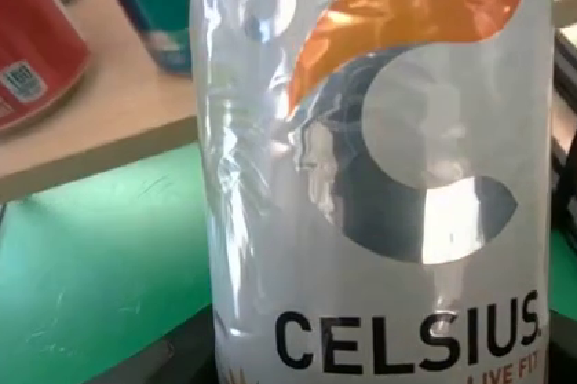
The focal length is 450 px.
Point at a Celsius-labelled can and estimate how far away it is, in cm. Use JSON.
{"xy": [373, 81], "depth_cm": 5.4}
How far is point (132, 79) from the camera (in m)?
0.167
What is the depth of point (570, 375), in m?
0.068
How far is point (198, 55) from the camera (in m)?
0.064
